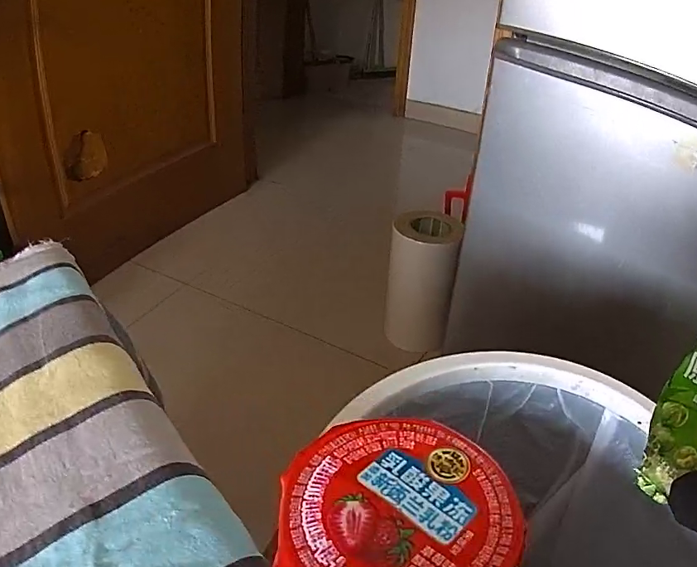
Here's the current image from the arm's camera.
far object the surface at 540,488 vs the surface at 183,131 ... The surface at 183,131
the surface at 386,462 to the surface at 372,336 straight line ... 0.948 m
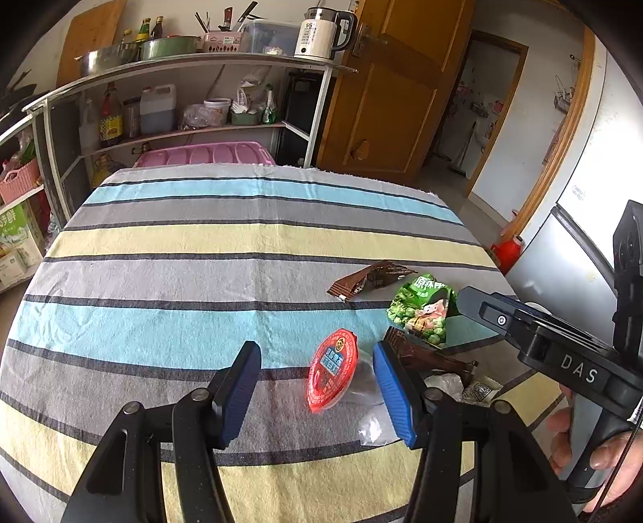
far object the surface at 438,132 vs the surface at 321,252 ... The surface at 438,132
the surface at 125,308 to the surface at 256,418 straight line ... 0.124 m
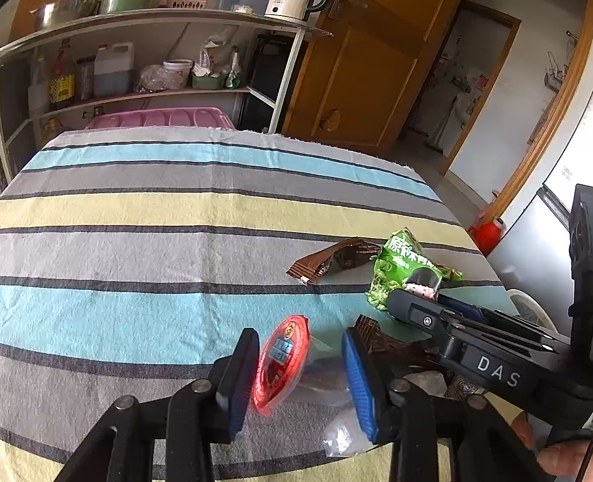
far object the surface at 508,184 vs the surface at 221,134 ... The surface at 508,184
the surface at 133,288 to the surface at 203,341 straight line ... 0.055 m
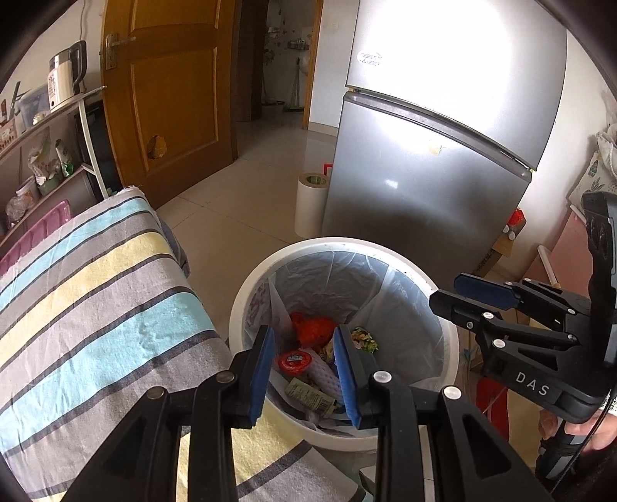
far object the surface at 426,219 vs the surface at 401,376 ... The surface at 426,219
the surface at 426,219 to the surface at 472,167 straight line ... 0.182 m
